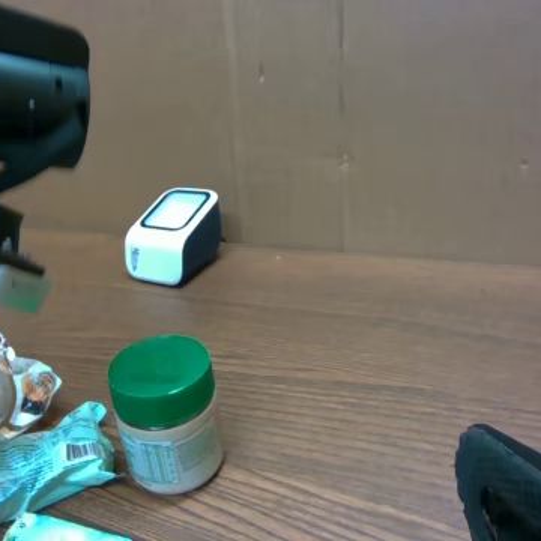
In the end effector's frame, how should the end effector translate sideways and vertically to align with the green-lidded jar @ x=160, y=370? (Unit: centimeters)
left 4.1 cm and down 11.3 cm
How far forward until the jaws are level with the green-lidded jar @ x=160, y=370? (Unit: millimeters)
about 179 mm
